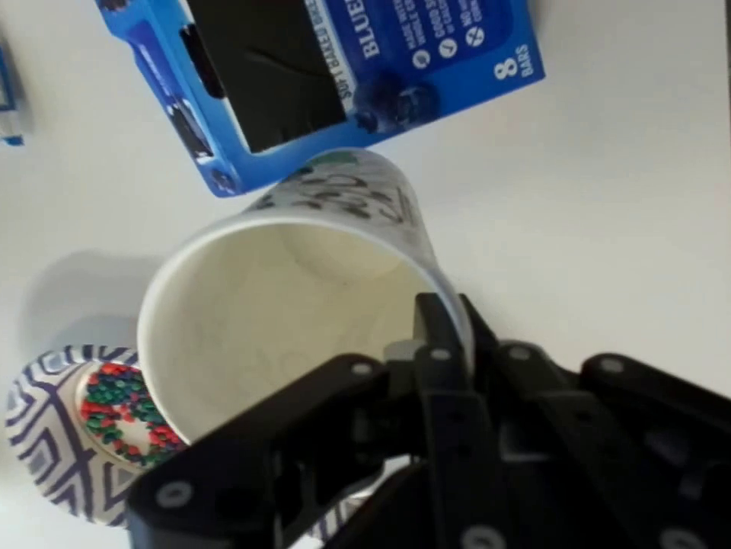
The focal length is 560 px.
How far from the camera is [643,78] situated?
0.271 metres

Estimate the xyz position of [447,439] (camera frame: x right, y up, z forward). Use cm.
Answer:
(1.3, -2.7, 9.2)

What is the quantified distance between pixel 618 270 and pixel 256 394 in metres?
0.219

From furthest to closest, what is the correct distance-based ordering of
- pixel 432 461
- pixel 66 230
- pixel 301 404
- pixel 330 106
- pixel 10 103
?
pixel 66 230 > pixel 10 103 > pixel 330 106 > pixel 301 404 > pixel 432 461

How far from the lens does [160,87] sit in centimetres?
24.8

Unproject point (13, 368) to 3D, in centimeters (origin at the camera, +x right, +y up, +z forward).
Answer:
(-23.9, -6.4, 36.8)

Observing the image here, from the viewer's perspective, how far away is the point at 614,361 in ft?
0.412

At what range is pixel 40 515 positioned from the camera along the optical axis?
428 millimetres

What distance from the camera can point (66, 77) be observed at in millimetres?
286

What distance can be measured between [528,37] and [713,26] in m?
0.099

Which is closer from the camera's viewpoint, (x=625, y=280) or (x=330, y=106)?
(x=330, y=106)

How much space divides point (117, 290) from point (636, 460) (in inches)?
12.46

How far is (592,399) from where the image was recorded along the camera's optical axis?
0.345ft

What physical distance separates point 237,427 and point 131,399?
0.303m

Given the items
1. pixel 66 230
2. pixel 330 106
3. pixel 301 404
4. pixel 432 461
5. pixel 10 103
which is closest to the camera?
pixel 432 461

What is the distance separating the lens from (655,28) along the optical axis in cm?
26.1

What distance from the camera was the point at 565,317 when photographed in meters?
0.325

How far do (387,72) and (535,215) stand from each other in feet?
0.386

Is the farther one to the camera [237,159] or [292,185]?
[237,159]

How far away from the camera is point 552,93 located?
0.275 meters

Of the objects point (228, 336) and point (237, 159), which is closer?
point (228, 336)

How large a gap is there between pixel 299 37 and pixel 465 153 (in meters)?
0.105

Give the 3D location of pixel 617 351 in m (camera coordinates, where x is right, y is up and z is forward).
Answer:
(0.146, -0.045, 0.332)
